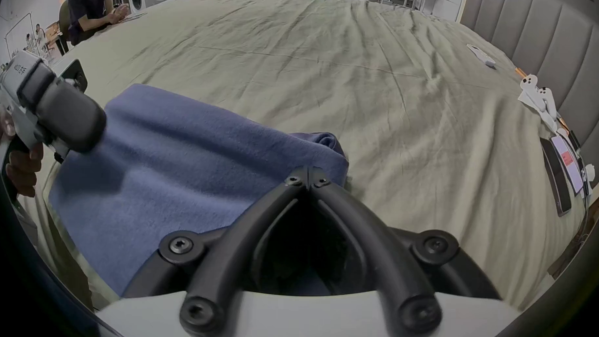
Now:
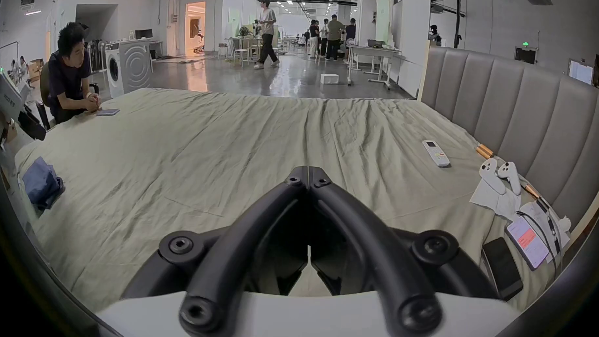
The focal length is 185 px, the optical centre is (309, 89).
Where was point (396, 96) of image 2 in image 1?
hidden
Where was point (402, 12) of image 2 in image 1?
out of view
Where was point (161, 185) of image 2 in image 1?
[195, 41]
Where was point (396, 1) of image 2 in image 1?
out of view
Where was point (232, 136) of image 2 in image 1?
[276, 9]
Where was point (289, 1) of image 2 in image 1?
out of view
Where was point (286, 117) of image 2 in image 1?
[330, 4]
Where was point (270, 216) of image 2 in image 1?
on the gripper
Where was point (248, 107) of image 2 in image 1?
out of view
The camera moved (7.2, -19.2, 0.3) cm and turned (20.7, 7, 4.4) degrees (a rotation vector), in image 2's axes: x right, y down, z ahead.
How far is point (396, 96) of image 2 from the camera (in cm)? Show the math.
Match in image 1: hidden, so can't triangulate
Depth ≈ 285.0 cm
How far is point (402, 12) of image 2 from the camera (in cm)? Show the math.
Match in image 1: out of view, so can't triangulate
Depth ≈ 317.7 cm
